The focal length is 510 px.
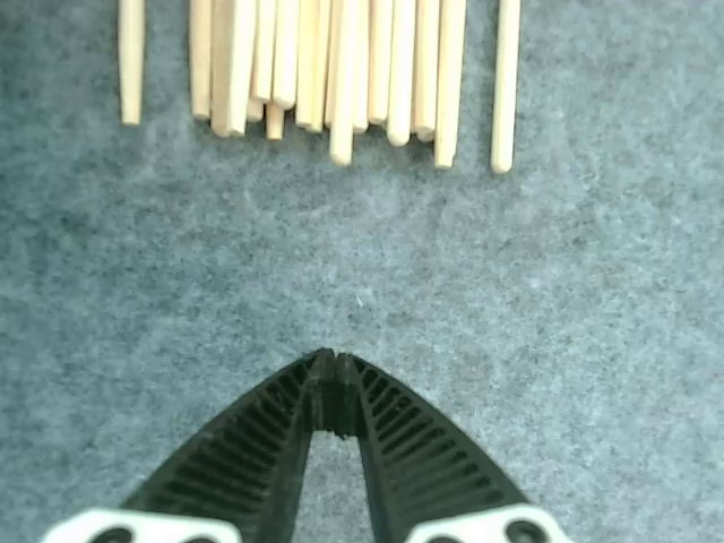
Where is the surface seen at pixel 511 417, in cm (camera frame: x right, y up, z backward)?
(3.8, -4.0, -14.1)

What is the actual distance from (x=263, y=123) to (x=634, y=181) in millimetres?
107

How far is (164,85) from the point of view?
5.04 inches

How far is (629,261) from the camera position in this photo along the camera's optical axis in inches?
5.86

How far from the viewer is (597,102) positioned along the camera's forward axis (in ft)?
0.49

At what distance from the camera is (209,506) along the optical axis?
0.08m

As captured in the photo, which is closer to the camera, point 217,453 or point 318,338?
point 217,453

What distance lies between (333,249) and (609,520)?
0.11 m

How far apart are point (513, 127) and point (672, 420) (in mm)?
97

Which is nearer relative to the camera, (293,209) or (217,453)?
(217,453)

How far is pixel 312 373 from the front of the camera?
0.365 feet

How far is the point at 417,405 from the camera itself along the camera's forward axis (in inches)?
4.13

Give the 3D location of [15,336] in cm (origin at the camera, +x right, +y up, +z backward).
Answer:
(-8.4, -1.5, -11.9)

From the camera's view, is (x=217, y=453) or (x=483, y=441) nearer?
(x=217, y=453)

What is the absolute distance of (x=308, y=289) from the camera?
0.13 m

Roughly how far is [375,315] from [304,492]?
1.91 inches

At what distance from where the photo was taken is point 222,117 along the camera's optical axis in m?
0.12

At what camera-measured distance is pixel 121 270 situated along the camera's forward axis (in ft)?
0.41

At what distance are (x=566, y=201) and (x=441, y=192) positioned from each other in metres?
0.04

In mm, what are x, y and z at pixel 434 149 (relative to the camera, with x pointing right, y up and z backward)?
(16, 32, -133)

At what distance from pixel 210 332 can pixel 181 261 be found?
0.062ft
